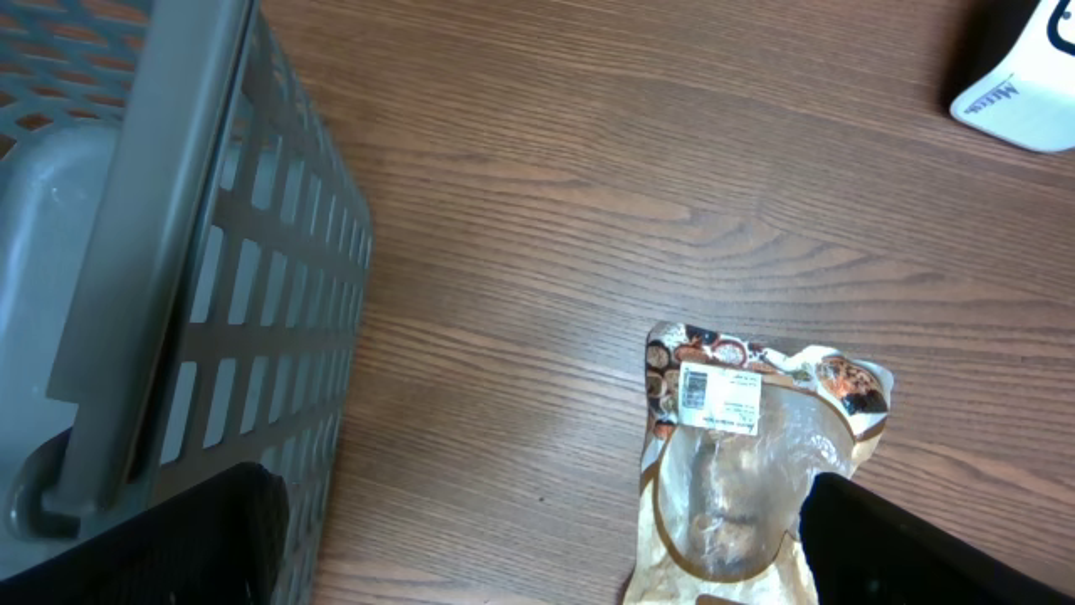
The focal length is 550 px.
(1) Camera-to-white barcode label range? A rough figure will do.
Solution: 34 cm.
(2) How far should the jaws open to grab the white barcode label? A rough figure will do.
Solution: 5 cm.
(3) Checking: how far is the grey basket from my camera right now? A rough figure will do.
Solution: 11 cm.
